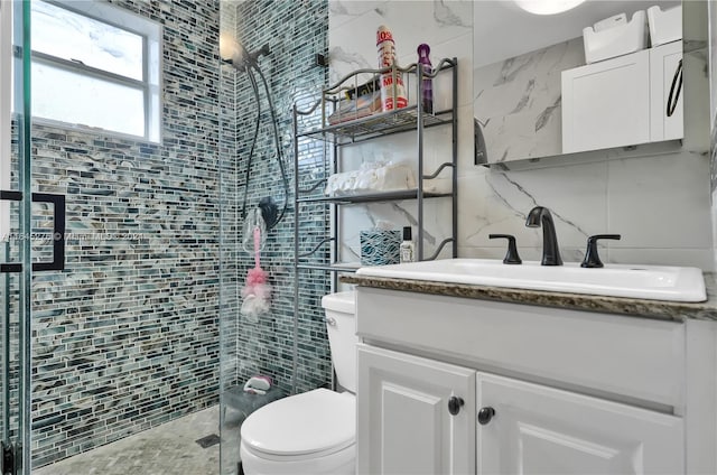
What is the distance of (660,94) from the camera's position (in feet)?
3.42

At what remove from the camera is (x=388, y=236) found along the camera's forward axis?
155 centimetres

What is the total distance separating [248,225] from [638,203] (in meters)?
1.46

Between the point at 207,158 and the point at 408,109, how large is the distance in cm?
145

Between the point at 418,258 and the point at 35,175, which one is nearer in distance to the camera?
the point at 418,258

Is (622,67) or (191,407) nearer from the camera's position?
(622,67)

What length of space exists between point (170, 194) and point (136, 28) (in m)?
0.89

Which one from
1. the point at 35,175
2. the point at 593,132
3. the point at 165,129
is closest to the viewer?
the point at 593,132

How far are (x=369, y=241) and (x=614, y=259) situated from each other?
0.82 m

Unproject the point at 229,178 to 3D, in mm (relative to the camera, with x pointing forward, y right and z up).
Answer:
(1805, -584, 265)

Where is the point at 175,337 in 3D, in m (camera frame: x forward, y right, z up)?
(2.23, -1.02, -0.56)

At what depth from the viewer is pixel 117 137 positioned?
6.68 feet

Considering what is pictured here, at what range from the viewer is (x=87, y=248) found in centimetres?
193

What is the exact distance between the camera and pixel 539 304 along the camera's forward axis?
29.0 inches

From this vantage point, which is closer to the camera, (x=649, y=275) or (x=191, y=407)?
(x=649, y=275)

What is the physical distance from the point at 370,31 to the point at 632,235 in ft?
4.36

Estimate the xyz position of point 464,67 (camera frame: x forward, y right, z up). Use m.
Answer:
(1.47, 0.39, 0.62)

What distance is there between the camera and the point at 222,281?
5.74 ft

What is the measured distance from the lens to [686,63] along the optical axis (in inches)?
40.3

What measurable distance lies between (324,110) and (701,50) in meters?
1.26

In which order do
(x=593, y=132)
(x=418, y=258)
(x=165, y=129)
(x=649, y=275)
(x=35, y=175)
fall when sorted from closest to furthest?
(x=649, y=275) < (x=593, y=132) < (x=418, y=258) < (x=35, y=175) < (x=165, y=129)

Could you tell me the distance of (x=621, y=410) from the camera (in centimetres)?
66

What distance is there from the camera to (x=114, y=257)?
202cm
